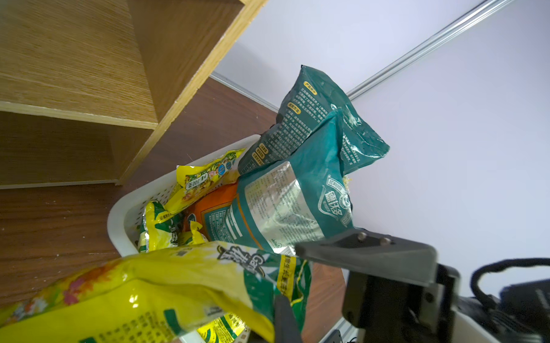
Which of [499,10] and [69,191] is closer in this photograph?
[69,191]

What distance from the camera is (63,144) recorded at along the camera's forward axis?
10.82 inches

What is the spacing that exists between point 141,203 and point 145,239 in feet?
0.133

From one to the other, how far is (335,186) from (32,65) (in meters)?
0.312

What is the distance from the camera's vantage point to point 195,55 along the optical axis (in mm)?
172

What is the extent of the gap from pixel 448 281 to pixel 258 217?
217mm

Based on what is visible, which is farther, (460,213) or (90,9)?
(460,213)

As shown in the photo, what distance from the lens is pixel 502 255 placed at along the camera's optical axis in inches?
23.49

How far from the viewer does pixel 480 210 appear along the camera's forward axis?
0.634 m

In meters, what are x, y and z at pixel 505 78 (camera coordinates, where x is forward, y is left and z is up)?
(0.620, -0.669, 0.254)

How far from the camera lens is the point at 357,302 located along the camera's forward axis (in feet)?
0.536

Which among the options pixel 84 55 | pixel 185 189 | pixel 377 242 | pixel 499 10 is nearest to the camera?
pixel 377 242

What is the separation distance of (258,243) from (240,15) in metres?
0.256

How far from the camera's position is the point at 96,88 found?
0.184m

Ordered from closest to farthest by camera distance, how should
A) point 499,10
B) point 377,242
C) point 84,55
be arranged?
1. point 377,242
2. point 84,55
3. point 499,10

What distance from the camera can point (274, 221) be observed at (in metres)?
0.300

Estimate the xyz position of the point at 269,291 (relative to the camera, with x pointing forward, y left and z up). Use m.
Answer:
(0.085, 0.002, -0.048)

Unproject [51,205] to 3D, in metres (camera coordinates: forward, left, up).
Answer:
(0.255, 0.284, -0.040)

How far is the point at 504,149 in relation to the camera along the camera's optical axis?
611 mm

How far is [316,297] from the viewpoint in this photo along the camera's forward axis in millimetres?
590

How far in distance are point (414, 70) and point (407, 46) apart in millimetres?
83

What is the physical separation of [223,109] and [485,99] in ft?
2.583
